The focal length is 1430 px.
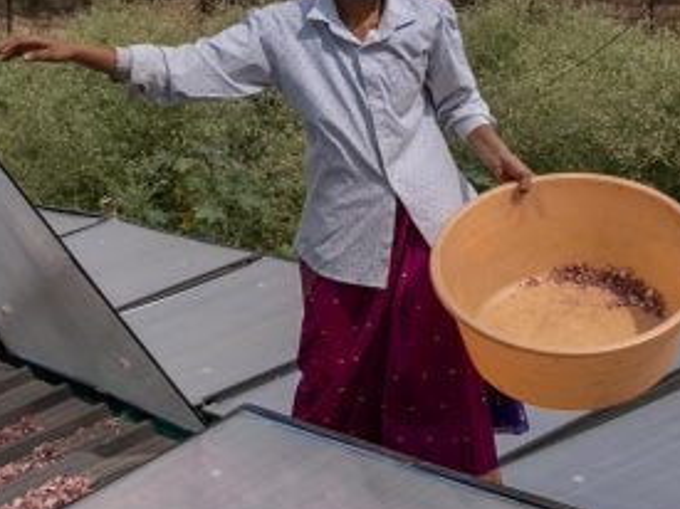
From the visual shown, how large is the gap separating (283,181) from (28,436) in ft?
11.3

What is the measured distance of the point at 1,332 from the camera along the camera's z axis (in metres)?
4.98

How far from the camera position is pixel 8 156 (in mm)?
9224

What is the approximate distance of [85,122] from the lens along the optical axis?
8.59m

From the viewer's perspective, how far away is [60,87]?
9243mm

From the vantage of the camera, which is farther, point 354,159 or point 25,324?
point 25,324

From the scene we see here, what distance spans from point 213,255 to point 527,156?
174 cm

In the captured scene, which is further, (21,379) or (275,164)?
(275,164)

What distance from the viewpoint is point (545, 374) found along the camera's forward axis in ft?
9.91

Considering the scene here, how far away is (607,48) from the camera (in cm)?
775

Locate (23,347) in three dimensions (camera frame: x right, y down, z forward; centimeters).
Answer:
(-109, 32, 492)

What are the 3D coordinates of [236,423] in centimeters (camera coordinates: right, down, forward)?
(-24, 38, 327)

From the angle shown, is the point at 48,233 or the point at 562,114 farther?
the point at 562,114

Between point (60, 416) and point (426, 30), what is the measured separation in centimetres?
191

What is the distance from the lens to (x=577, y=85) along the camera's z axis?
6981 mm

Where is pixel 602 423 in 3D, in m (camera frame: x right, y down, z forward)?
(0.78, 0.50, 4.38)

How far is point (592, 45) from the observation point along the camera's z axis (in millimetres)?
8043

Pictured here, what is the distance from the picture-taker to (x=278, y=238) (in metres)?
7.60

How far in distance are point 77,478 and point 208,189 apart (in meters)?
3.95

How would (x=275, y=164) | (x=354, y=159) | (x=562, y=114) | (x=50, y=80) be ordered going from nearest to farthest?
(x=354, y=159)
(x=562, y=114)
(x=275, y=164)
(x=50, y=80)

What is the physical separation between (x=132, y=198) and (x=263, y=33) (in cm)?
456

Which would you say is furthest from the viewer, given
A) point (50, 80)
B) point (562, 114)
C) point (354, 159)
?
point (50, 80)

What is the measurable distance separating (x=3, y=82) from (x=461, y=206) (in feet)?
25.7
